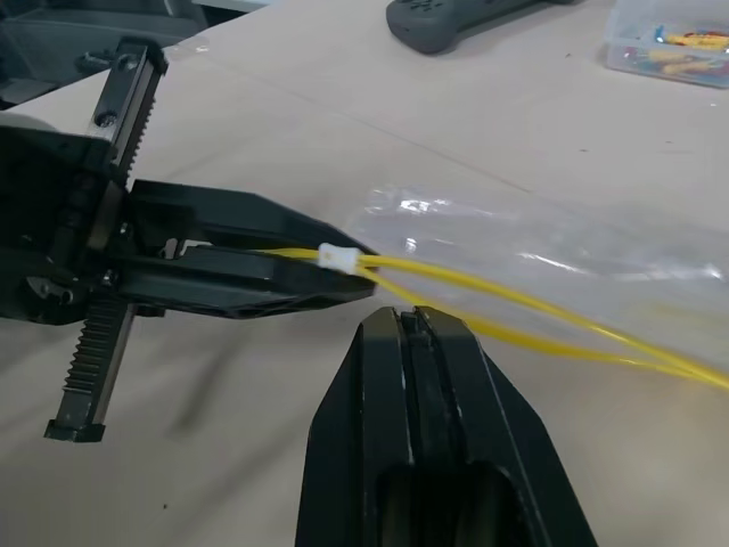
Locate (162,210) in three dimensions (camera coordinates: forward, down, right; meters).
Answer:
(0.138, -0.020, -0.062)

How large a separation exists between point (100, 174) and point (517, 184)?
224 mm

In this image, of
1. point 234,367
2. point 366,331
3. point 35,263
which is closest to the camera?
point 366,331

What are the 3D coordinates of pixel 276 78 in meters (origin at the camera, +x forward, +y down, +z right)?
(0.435, -0.194, -0.084)

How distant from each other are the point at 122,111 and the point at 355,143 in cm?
21.0

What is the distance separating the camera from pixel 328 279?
0.132 meters

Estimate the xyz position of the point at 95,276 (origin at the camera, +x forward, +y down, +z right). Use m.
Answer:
(0.126, 0.000, -0.076)

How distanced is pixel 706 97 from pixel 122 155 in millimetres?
371

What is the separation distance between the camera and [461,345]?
73 mm

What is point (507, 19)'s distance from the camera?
43.4 centimetres

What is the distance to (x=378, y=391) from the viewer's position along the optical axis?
2.56 inches

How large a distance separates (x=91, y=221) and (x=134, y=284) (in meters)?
0.022

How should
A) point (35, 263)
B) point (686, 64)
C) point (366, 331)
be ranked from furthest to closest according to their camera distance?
point (686, 64)
point (35, 263)
point (366, 331)

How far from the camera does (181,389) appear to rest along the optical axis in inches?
7.88

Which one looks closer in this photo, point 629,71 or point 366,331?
point 366,331

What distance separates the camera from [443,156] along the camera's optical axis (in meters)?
0.300

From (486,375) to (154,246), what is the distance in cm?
12.0

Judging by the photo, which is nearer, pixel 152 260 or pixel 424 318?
pixel 424 318

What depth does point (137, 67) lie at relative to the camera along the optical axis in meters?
0.141

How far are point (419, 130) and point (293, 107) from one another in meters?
0.122

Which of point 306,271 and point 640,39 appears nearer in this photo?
point 306,271

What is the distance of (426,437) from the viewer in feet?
0.200

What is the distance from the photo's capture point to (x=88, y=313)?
137mm
